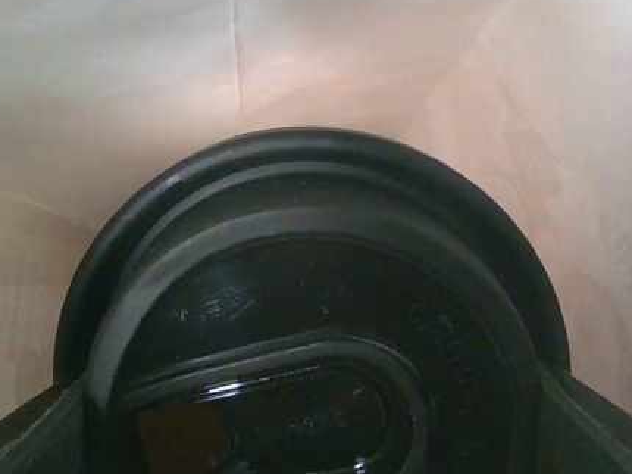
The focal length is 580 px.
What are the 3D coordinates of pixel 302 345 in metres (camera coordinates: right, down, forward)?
(-0.002, 0.016, 0.086)

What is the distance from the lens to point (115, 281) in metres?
0.100

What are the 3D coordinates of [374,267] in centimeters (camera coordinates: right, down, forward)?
(0.8, 0.4, 8.5)

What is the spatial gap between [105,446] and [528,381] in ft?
0.210

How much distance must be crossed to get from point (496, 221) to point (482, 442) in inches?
1.39

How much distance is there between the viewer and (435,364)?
0.292ft

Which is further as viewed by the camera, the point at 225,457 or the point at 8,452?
the point at 225,457

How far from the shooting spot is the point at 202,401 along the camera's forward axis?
88 millimetres

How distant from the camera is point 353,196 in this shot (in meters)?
0.087

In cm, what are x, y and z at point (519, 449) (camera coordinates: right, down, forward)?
(3.1, 3.2, 9.1)

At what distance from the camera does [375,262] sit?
84 mm

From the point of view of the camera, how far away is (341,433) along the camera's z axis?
9.2 cm

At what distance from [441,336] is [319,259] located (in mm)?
22

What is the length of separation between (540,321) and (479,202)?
0.080ft

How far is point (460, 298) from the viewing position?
0.086 m

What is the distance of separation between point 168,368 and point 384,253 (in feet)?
0.119

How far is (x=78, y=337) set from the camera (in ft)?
0.328

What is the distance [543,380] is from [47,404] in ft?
0.242

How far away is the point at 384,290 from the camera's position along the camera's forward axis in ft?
0.281

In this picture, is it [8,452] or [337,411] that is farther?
[337,411]
